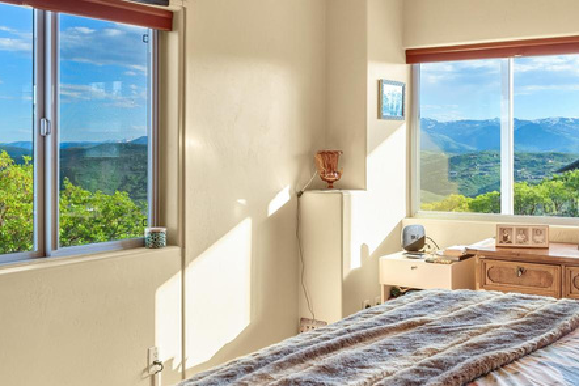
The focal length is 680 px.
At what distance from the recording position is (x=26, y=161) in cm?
326

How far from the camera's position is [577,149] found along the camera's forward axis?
414 cm

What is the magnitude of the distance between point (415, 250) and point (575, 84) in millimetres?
1495

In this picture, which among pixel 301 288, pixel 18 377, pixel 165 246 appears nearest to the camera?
pixel 18 377

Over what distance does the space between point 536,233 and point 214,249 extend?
1.81 meters

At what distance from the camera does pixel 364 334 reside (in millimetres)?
2126

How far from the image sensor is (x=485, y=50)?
4.36 meters

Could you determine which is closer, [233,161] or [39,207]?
[39,207]

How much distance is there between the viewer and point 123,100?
11.9 feet

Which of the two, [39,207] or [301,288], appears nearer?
[39,207]

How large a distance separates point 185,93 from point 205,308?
3.74ft

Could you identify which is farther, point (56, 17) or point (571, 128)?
point (571, 128)

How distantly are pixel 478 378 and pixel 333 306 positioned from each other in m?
2.50

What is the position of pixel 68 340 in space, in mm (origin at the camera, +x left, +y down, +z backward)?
(911, 623, -3247)

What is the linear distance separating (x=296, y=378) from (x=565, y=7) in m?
3.17

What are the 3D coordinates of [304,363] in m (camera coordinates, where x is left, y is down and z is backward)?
(-0.05, 0.45, -1.90)

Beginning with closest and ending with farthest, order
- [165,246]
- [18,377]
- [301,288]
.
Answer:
[18,377]
[165,246]
[301,288]

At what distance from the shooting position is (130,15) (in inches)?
138

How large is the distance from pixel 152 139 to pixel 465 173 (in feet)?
6.86

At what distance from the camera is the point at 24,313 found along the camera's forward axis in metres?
3.09

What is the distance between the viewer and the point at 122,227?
3633mm

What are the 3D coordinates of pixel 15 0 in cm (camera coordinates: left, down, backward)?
(111, -81, -307)

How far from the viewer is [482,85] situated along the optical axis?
4.50m
